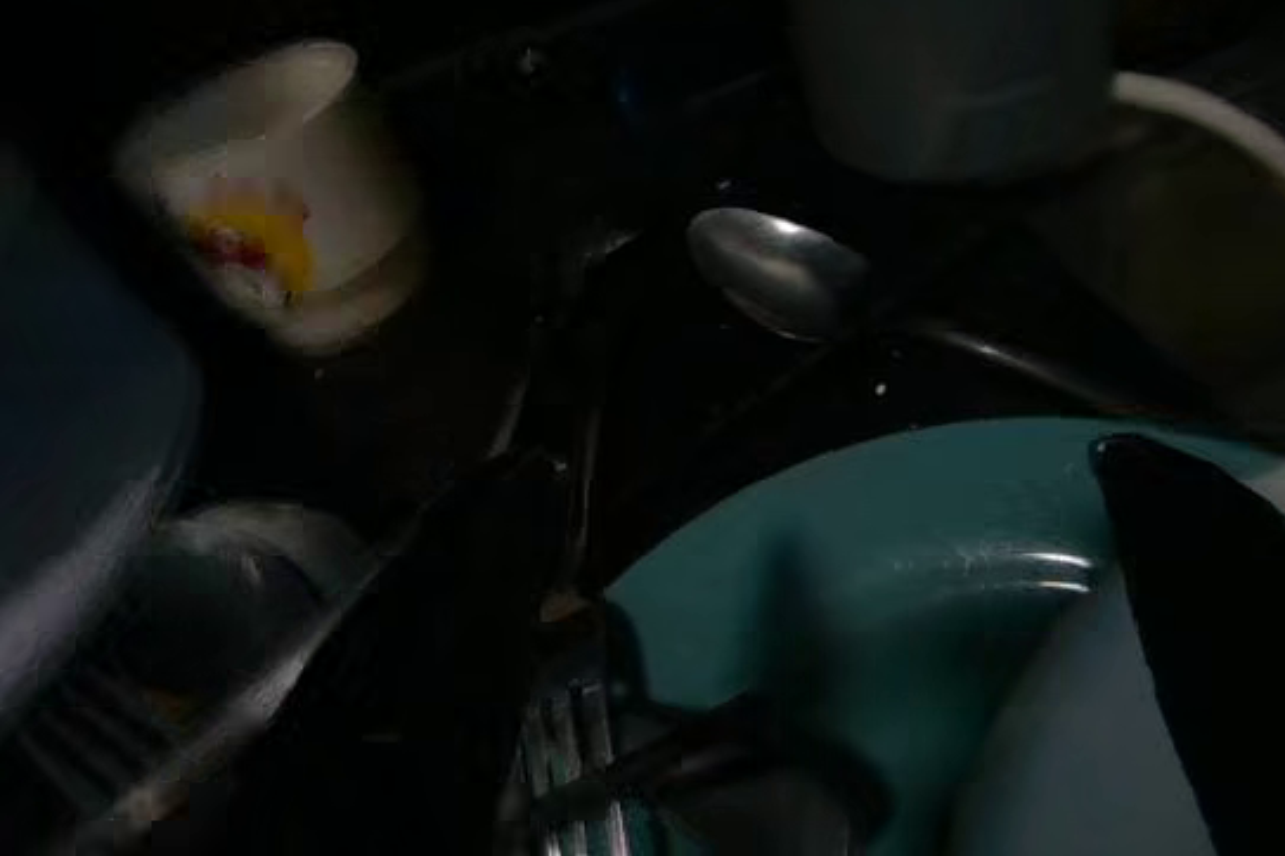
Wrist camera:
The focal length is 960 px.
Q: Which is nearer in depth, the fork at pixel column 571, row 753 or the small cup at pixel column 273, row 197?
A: The fork
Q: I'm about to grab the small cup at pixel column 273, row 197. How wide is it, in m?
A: 0.073 metres
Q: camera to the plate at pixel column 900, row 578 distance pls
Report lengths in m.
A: 0.216 metres
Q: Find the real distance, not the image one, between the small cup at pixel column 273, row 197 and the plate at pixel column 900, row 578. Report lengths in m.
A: 0.227 metres
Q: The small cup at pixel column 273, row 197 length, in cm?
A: 11.0 centimetres
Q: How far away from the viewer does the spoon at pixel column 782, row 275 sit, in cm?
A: 29.5 centimetres
